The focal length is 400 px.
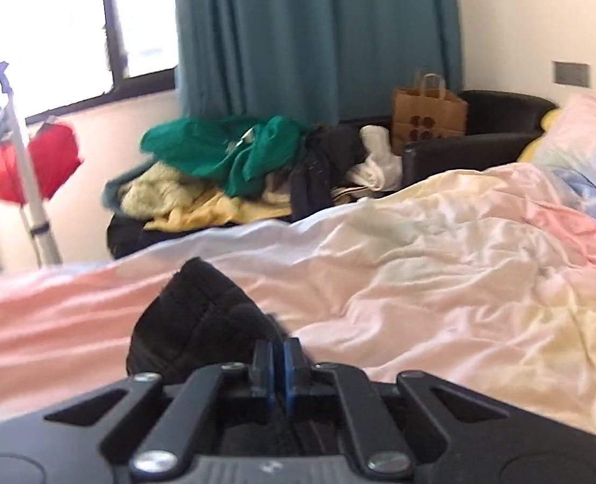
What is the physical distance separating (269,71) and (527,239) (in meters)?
1.216

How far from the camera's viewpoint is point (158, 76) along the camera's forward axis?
1.426 metres

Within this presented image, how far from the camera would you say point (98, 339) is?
0.331 meters

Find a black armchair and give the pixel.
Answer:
(481, 140)

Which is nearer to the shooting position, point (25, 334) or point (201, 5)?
point (25, 334)

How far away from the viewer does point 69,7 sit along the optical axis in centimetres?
128.3

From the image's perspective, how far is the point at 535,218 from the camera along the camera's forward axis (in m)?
0.464

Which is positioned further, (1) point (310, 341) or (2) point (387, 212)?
(2) point (387, 212)

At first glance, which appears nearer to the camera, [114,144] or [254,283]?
[254,283]

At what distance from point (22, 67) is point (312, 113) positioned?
51.28 inches

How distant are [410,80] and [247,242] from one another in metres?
1.401

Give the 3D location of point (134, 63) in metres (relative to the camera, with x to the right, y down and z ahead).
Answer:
(-0.660, -0.743, 1.426)

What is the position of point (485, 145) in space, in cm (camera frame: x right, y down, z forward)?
(35.6, -18.4, 68.2)

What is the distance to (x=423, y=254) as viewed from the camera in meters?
0.407

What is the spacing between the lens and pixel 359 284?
14.92 inches

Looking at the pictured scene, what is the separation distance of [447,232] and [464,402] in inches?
15.21

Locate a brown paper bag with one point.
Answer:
[427,114]

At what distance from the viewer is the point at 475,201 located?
50.1cm

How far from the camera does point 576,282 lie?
0.332m
